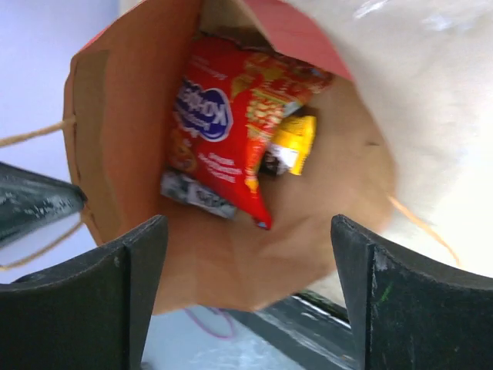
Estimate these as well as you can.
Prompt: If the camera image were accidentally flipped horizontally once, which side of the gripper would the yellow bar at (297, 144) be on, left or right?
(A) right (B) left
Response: B

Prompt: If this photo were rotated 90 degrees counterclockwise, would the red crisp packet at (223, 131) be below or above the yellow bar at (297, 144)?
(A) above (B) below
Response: B

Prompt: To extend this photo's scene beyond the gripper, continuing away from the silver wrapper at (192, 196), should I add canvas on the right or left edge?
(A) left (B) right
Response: B

